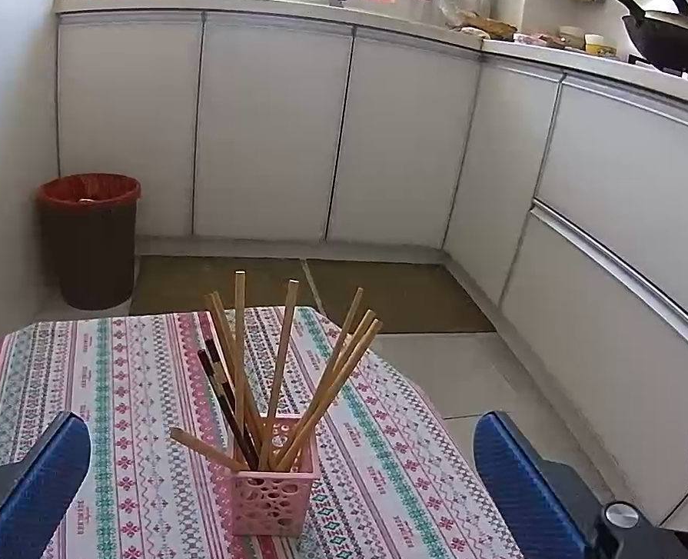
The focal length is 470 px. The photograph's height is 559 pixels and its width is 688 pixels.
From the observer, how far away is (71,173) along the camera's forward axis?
1150 mm

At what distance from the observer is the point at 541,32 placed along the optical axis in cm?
147.8

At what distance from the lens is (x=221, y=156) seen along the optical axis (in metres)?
1.248

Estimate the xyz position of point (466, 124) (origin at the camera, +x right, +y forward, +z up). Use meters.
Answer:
(0.385, 1.369, 0.469)

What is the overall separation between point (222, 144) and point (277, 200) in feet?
0.768

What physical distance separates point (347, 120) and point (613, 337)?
889 mm

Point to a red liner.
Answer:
(90, 190)

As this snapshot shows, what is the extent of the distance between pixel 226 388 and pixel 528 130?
1031 mm

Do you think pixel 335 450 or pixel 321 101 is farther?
pixel 321 101

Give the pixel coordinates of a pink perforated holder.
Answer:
[270,487]

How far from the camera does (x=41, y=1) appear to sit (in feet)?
2.626

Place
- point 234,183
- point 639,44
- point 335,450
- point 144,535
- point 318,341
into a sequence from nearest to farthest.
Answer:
1. point 144,535
2. point 335,450
3. point 318,341
4. point 639,44
5. point 234,183

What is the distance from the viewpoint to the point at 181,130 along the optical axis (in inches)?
46.54

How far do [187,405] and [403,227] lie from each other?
1.090 meters

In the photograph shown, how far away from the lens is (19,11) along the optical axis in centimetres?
69.9

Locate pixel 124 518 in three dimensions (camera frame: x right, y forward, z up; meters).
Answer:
(-0.204, 0.377, -0.231)

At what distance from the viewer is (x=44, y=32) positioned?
2.838ft

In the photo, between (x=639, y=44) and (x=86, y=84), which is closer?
(x=639, y=44)

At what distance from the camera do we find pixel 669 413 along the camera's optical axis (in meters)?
0.673
